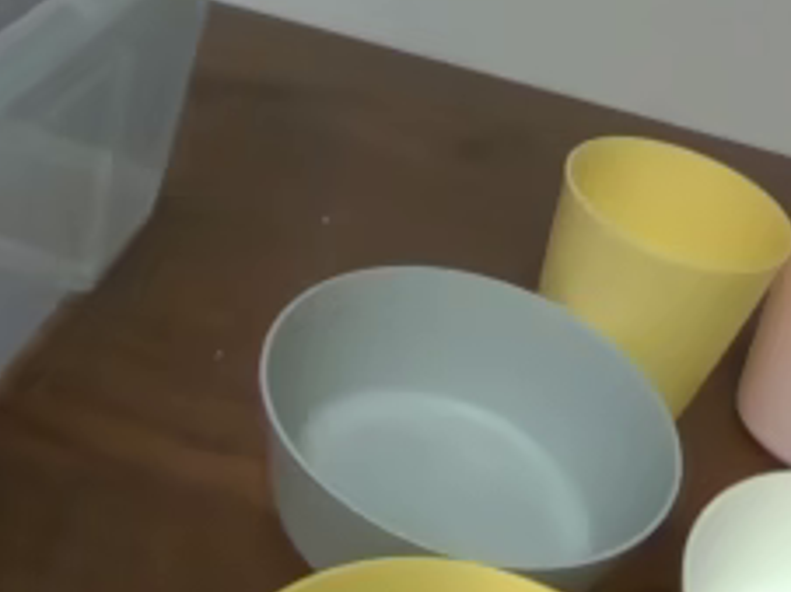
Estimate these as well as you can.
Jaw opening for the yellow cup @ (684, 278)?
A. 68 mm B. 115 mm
A. 68 mm
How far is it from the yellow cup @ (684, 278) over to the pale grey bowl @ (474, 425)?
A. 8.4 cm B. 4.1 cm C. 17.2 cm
A. 8.4 cm
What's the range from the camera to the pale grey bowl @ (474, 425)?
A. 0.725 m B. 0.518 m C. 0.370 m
C. 0.370 m
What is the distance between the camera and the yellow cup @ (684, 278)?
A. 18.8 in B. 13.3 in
B. 13.3 in
